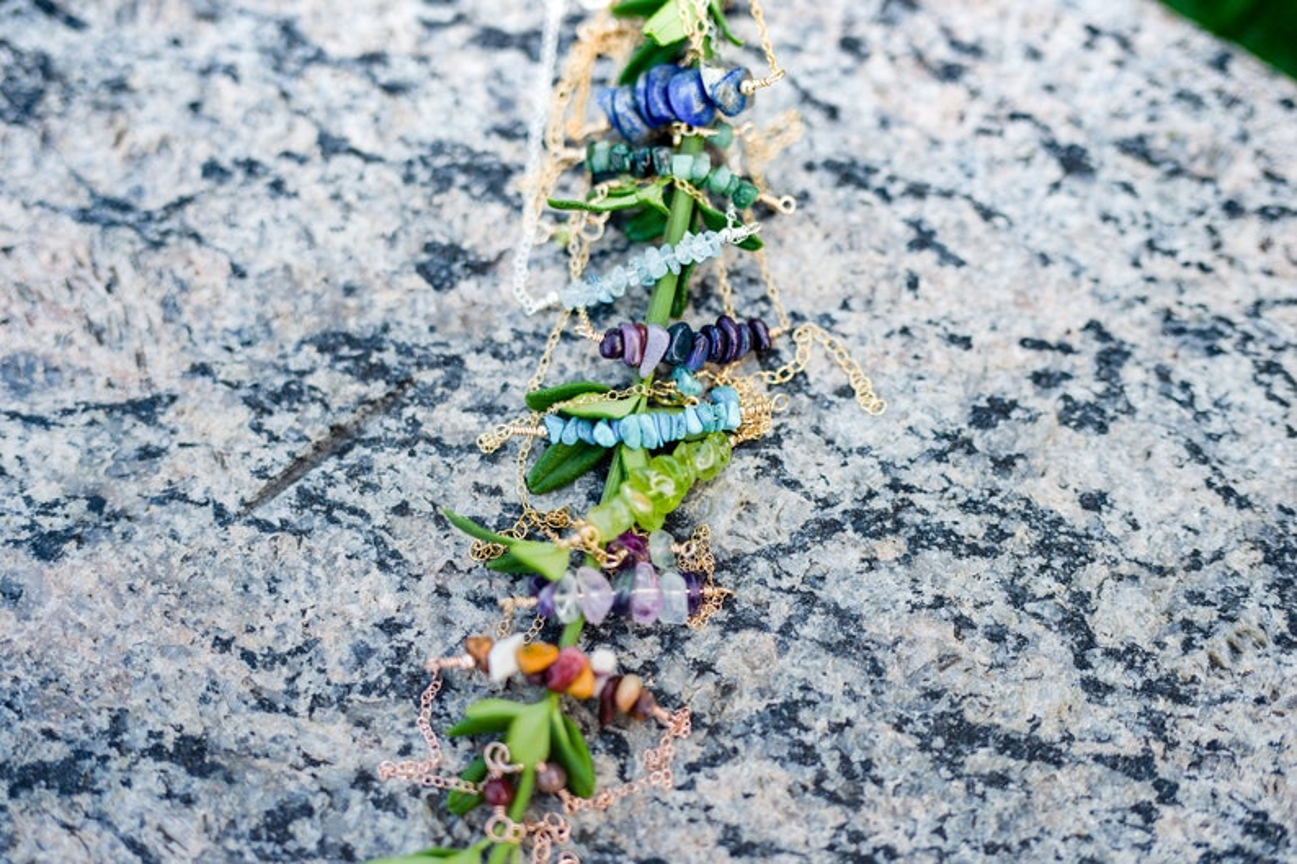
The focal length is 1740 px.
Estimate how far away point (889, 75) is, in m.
0.386
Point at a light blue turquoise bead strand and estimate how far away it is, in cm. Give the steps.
Location: (650, 425)
Opposite edges: (546, 436), (742, 414)
Apparent size = √((742 − 546)² + (436 − 414)²) = 197 px
Real size ≈ 3.6 cm
Depth = focal length × real size ÷ apparent size = 1740 × 3.6 ÷ 197 = 31.8 cm
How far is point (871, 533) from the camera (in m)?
0.323
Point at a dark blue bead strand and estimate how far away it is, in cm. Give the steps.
Location: (690, 343)
Opposite edges: (600, 350), (768, 338)
Apparent size = √((768 − 600)² + (350 − 338)²) = 168 px
Real size ≈ 3.2 cm
Depth = focal length × real size ÷ apparent size = 1740 × 3.2 ÷ 168 = 33.1 cm
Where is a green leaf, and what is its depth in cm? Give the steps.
Location: (601, 407)
Opposite edges: (559, 410), (639, 404)
Apparent size = √((639 − 559)² + (410 − 404)²) = 80 px
Real size ≈ 1.5 cm
Depth = focal length × real size ÷ apparent size = 1740 × 1.5 ÷ 80 = 32.6 cm
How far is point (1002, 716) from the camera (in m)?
0.307
